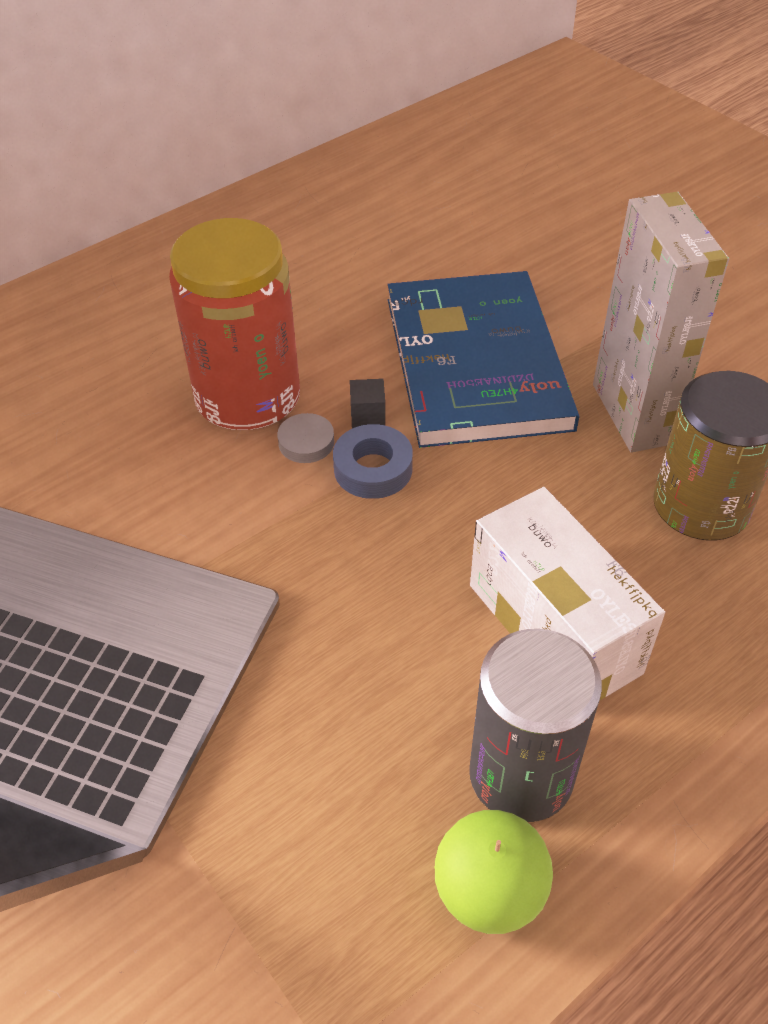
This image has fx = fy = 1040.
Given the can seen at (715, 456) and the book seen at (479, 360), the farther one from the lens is the book.
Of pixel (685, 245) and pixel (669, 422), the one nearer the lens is pixel (685, 245).
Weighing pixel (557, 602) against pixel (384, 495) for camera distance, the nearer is pixel (557, 602).
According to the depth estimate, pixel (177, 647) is 710 mm from the camera.
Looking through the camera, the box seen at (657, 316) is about 742 mm away.
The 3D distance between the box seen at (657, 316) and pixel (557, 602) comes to 232 mm.
